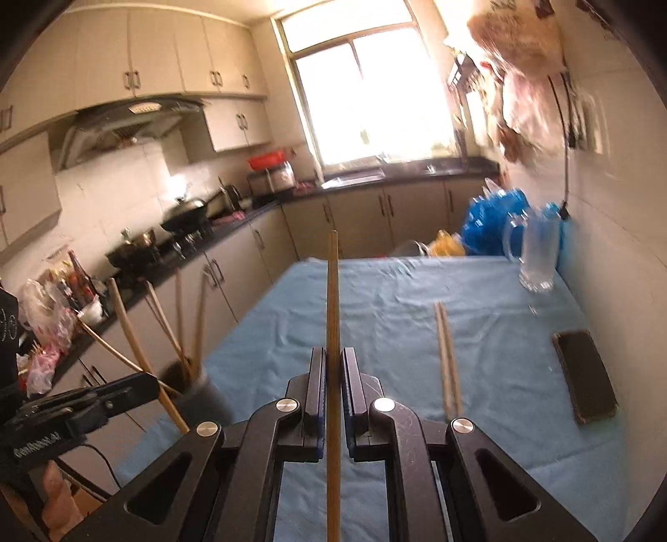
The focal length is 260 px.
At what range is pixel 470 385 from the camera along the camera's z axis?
282mm

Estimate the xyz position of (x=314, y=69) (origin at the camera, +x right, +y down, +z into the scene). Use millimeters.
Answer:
(-123, -1879, 1599)

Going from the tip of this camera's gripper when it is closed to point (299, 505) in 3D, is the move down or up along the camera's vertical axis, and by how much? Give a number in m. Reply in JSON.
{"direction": "down", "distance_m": 0.197}

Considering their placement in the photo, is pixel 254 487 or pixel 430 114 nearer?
pixel 254 487

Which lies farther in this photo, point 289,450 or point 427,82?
point 427,82

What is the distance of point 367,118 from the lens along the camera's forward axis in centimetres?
172.7

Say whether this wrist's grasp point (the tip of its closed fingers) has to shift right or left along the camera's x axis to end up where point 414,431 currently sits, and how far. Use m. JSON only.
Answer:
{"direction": "right", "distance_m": 0.025}

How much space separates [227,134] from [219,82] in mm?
427

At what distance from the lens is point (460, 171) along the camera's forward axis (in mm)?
1223

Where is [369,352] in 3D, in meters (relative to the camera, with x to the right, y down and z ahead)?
(0.063, 0.101, 0.386)

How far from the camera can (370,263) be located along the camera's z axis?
64.1 centimetres

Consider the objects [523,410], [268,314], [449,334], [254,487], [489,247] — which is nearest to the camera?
[254,487]

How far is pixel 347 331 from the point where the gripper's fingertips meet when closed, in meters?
0.32

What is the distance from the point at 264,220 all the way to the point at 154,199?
78.0cm

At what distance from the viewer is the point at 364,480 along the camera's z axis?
215 millimetres

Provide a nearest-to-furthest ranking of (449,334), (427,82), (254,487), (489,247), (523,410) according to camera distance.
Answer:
(254,487) < (523,410) < (449,334) < (489,247) < (427,82)

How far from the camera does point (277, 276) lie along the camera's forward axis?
169.1 centimetres

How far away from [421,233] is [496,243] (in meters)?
0.84

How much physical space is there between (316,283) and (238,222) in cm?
97.4

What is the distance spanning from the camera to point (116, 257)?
34.91 inches

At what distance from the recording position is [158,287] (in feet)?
2.94

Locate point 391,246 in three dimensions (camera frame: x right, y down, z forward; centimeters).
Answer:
(40.1, -26.6, 159.3)

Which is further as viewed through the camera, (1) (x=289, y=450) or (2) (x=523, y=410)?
(2) (x=523, y=410)

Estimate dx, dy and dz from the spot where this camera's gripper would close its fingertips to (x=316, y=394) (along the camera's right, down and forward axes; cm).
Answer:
(-0.5, 0.0, -4.6)

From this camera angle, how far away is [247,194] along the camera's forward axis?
2.08 metres

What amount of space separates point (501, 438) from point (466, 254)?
0.72 m

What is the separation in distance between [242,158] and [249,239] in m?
1.11
